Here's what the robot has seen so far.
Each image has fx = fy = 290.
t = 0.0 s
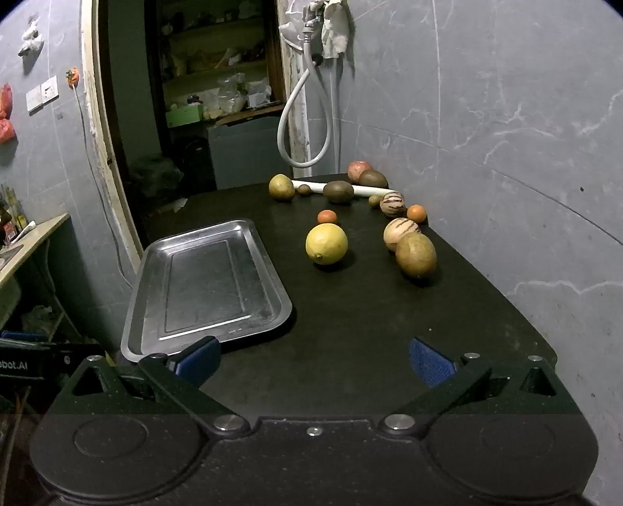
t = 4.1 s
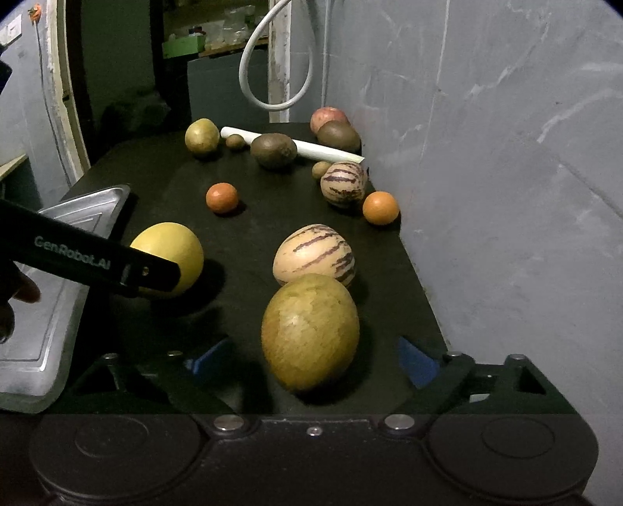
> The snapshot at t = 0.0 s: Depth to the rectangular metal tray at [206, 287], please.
About 38.6 centimetres
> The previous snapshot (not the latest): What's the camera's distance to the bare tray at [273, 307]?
About 34.0 centimetres
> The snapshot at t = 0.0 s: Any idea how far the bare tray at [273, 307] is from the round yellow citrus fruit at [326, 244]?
About 10.8 centimetres
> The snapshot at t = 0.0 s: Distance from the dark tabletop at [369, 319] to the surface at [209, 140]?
About 123.8 centimetres
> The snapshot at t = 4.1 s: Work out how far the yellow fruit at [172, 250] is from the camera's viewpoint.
About 17.9 centimetres
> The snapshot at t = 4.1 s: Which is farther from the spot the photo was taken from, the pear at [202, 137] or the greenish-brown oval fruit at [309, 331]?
The pear
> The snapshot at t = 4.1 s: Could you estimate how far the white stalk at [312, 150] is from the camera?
About 37.1 centimetres
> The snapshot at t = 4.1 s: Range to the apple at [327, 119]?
About 41.7 centimetres
